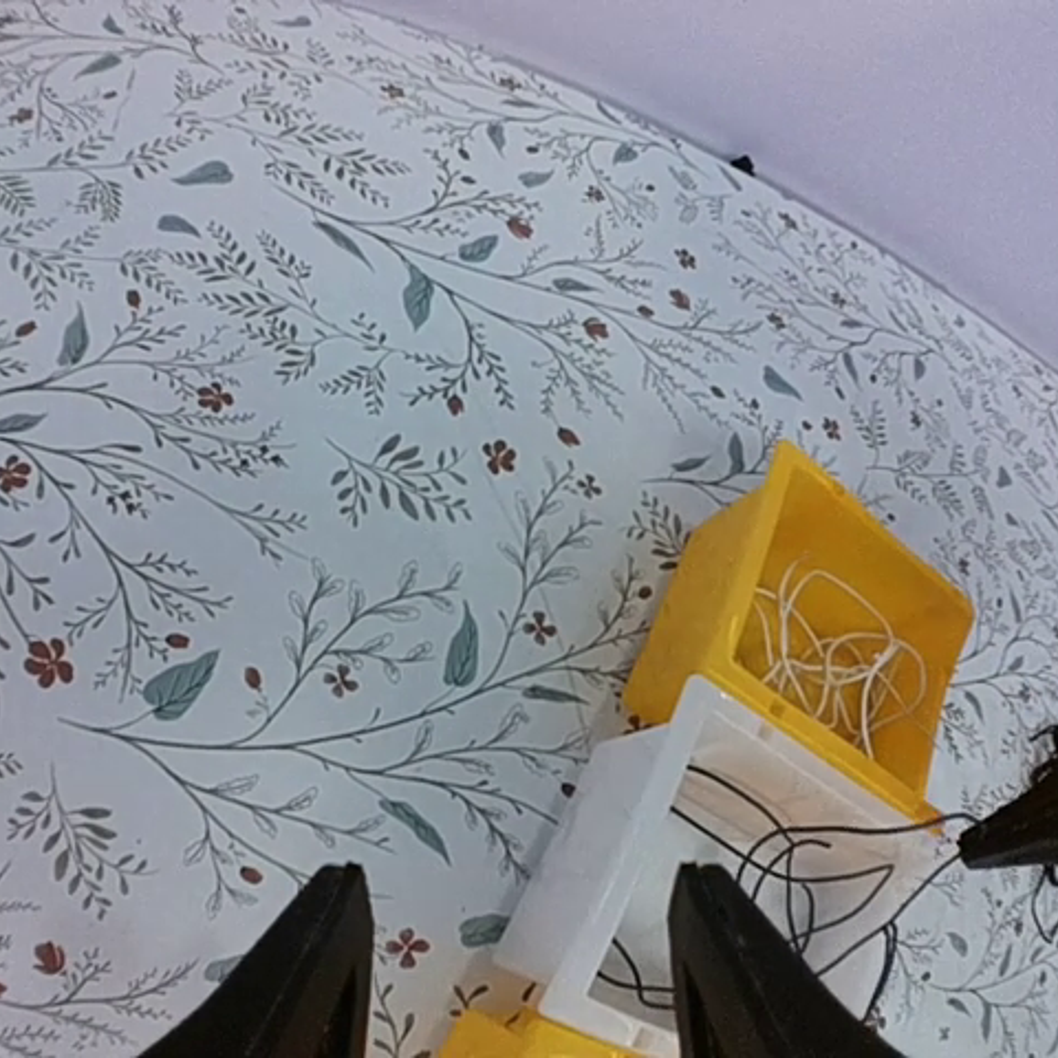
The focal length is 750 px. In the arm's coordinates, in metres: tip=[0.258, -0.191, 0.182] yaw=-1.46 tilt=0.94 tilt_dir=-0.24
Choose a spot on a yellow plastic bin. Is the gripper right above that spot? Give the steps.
Yellow plastic bin: pixel (803, 519)
Spot straight below the gripper: (310, 852)
Error right in the picture ≈ 0.190 m
Error up in the picture ≈ 0.137 m
Picture right, in the arm's axes = (cos(yaw), sin(yaw)) = (cos(-1.46), sin(-1.46)) = (0.111, -0.994)
Picture up, in the arm's axes = (-sin(yaw), cos(yaw)) = (0.994, 0.111)
Move = error right × picture right + error up × picture up = 0.190 × (0.111, -0.994) + 0.137 × (0.994, 0.111) = (0.157, -0.174) m
New position = tip + move = (0.258, -0.191) + (0.157, -0.174) = (0.415, -0.365) m
Distance to move = √(0.157² + (-0.174)²) = 0.234 m
Lined up (within 0.02 m)? 0.234 ≥ 0.02, so no
